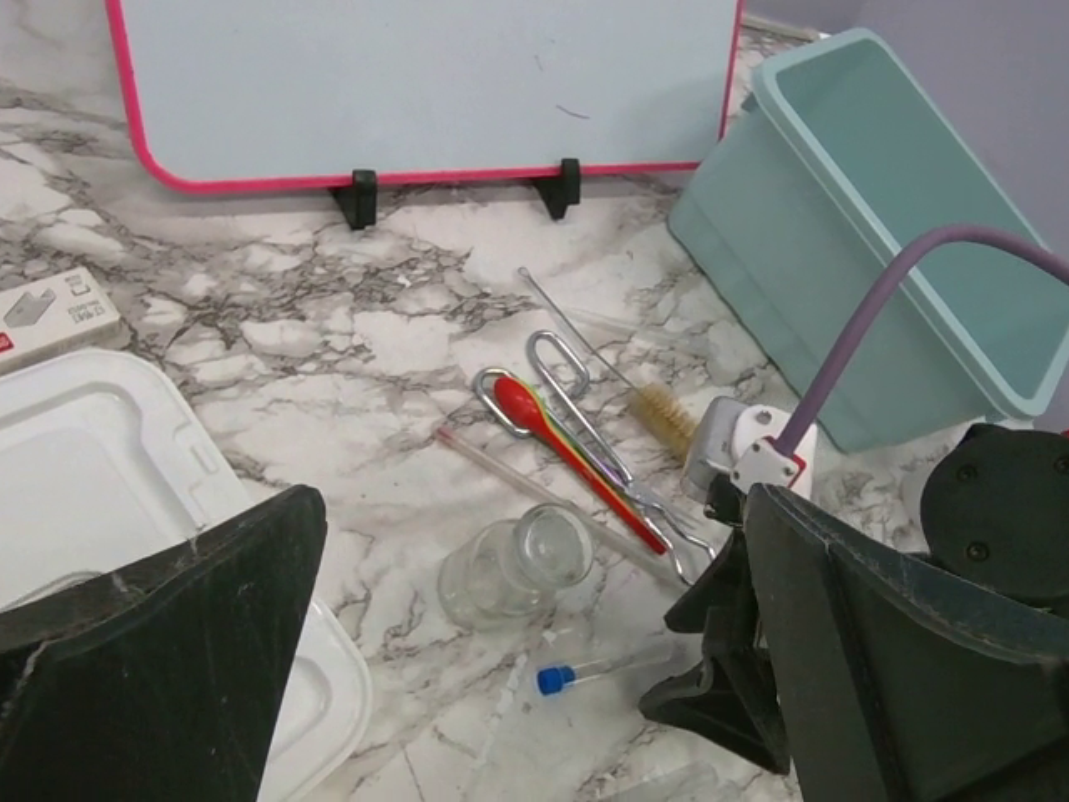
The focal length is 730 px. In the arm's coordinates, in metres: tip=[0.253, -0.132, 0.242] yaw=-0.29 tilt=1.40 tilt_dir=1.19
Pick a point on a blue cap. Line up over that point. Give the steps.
Blue cap: at (558, 675)
Spot straight below the gripper: (308, 670)
Error right in the image ≈ 0.122 m
Error up in the image ≈ 0.006 m
Image right, in the arm's axes = (cos(yaw), sin(yaw)) = (cos(-0.29), sin(-0.29)) = (0.958, -0.286)
Image up, in the arm's axes = (-sin(yaw), cos(yaw)) = (0.286, 0.958)
Move = error right · image right + error up · image up = 0.122 · (0.958, -0.286) + 0.006 · (0.286, 0.958) = (0.119, -0.029) m
New position = tip + move = (0.253, -0.132) + (0.119, -0.029) = (0.372, -0.161) m
Distance to move = √(0.119² + (-0.029)²) = 0.122 m
Lined up before moving (within 0.02 m)? 0.122 ≥ 0.02, so no
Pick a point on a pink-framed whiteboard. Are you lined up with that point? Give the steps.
Pink-framed whiteboard: at (288, 92)
Spot straight below the gripper: (308, 670)
Error right in the image ≈ -0.071 m
Error up in the image ≈ 0.272 m
Image right, in the arm's axes = (cos(yaw), sin(yaw)) = (cos(-0.29), sin(-0.29)) = (0.958, -0.286)
Image up, in the arm's axes = (-sin(yaw), cos(yaw)) = (0.286, 0.958)
Move = error right · image right + error up · image up = -0.071 · (0.958, -0.286) + 0.272 · (0.286, 0.958) = (0.010, 0.281) m
New position = tip + move = (0.253, -0.132) + (0.010, 0.281) = (0.263, 0.149) m
Distance to move = √(0.010² + 0.281²) = 0.281 m
Lined up (within 0.02 m)? 0.281 ≥ 0.02, so no
